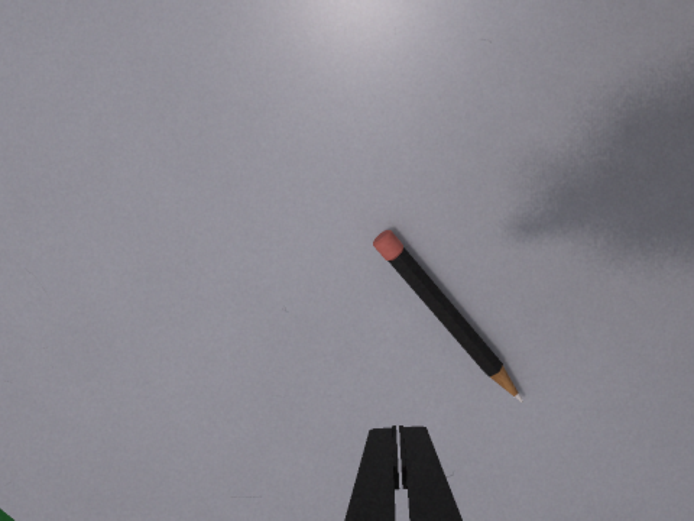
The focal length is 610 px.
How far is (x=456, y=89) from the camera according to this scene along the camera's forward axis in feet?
0.70

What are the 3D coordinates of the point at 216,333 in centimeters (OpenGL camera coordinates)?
(-6.1, -3.4, -29.0)

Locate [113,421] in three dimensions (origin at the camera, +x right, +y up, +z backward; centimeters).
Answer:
(-12.4, -8.6, -33.4)

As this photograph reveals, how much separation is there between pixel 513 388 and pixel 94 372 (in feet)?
0.68

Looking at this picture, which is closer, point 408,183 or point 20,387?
point 408,183

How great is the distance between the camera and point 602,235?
22.6 cm

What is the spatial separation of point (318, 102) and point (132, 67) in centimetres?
7.3

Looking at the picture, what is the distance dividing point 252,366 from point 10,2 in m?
0.18

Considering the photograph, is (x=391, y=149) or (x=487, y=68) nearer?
(x=487, y=68)

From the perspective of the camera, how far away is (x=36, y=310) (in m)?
0.31

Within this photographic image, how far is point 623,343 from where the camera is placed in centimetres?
24.6

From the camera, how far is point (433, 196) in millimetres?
234

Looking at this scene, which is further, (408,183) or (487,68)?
(408,183)

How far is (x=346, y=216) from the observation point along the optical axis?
0.808 feet

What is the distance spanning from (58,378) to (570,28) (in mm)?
292

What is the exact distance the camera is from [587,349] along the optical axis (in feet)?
0.82

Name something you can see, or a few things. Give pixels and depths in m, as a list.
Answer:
- pencil [443, 308]: 0.247 m

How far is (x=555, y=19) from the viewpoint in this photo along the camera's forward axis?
0.643ft
